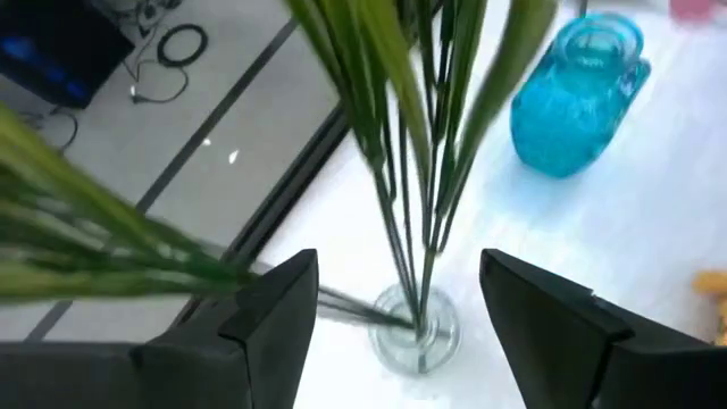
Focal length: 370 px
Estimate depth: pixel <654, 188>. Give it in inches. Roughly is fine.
About 11 in.

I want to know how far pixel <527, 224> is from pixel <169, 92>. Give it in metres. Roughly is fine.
About 2.05 m.

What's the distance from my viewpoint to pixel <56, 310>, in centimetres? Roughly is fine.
About 147 cm.

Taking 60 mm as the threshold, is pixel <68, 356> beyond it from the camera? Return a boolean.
False

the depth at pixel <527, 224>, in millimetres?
About 306 mm.

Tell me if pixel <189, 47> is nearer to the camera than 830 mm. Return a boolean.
False

